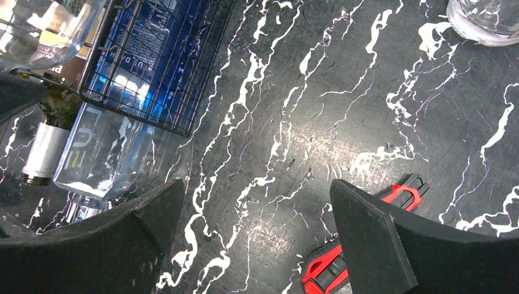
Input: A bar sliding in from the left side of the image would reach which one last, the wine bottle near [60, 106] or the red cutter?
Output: the red cutter
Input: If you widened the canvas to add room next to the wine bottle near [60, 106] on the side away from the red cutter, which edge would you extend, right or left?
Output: left
